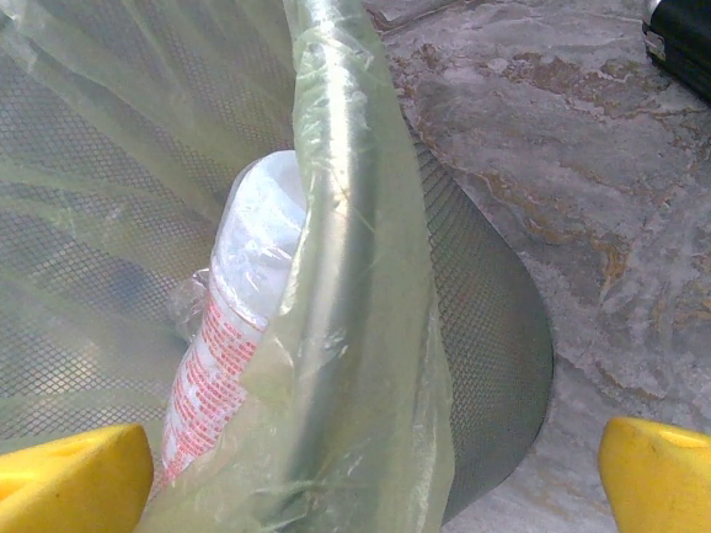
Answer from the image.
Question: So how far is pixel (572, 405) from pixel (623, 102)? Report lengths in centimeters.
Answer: It comes to 21.0 centimeters.

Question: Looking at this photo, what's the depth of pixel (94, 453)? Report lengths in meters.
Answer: 0.079 meters or so.

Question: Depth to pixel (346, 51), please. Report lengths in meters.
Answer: It's about 0.081 meters away.

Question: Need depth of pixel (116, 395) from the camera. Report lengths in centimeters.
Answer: Close to 27.9 centimeters.

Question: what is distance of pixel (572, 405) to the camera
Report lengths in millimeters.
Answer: About 301 millimeters from the camera.

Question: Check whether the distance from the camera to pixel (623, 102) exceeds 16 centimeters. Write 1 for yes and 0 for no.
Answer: 1

